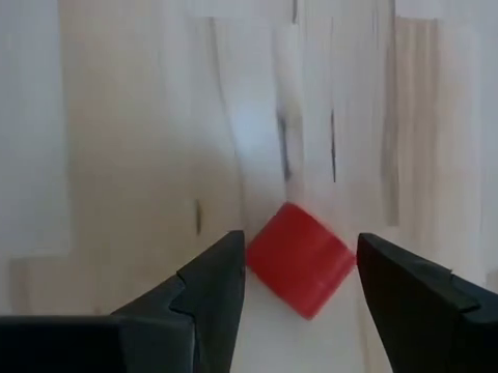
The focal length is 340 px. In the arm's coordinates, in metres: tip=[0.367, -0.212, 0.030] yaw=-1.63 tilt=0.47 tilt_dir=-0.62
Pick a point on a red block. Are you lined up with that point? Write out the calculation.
Red block: at (298, 258)
Going straight down, the gripper lands at: (292, 240)
Gap right in the image ≈ 0.001 m
Gap up in the image ≈ -0.006 m
Image right, in the arm's axes = (cos(yaw), sin(yaw)) = (cos(-1.63), sin(-1.63)) = (-0.059, -0.998)
Image up, in the arm's axes = (-sin(yaw), cos(yaw)) = (0.998, -0.059)
Move = gap right × image right + gap up × image up = 0.001 × (-0.059, -0.998) + (-0.006) × (0.998, -0.059) = (-0.006, -0.001) m
Goal = tip + move = (0.367, -0.212) + (-0.006, -0.001) = (0.361, -0.213) m
Length of the move = √((-0.006)² + (-0.001)²) = 0.006 m
Lined up (within 0.02 m)? 0.006 < 0.02, so yes
